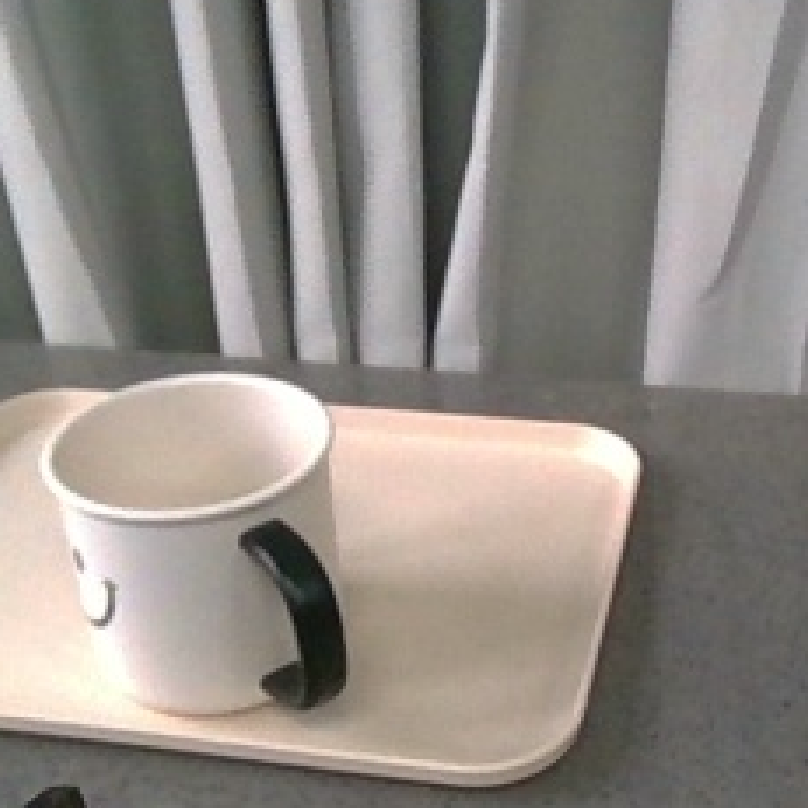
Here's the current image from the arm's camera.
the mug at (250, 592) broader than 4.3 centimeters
yes
